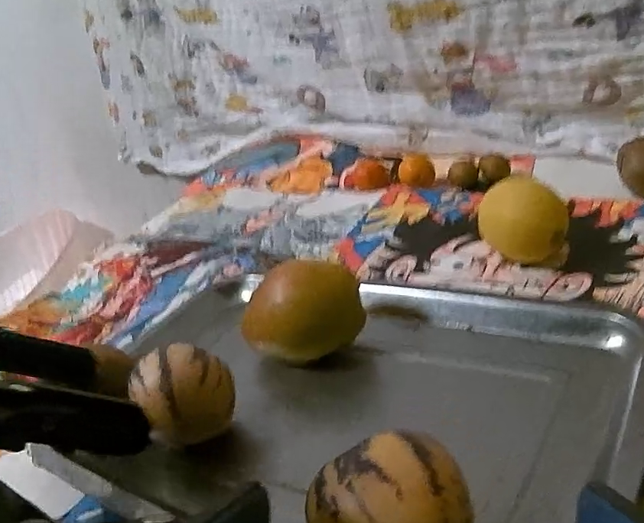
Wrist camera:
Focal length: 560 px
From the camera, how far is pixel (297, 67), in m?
Depth: 0.624 m.
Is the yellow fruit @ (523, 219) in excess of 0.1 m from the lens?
yes
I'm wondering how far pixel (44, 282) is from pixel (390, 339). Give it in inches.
I'd say 28.8 in.
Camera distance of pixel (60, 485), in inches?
Somewhere near 10.5 in.
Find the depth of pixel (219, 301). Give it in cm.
Depth: 40.5 cm.
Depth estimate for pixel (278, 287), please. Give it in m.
Its depth is about 0.306 m.
